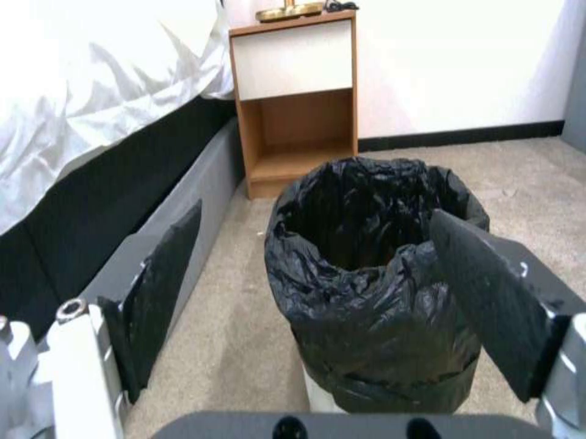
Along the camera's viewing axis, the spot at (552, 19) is 106cm out.
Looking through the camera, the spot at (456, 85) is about 119cm away.
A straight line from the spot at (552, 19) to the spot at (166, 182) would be 137cm long.
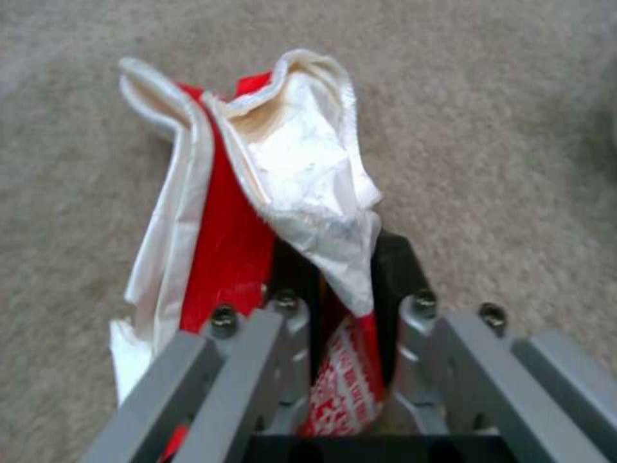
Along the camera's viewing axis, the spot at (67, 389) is 13cm out.
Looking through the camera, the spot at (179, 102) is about 13cm away.
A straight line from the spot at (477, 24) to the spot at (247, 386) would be 21cm long.
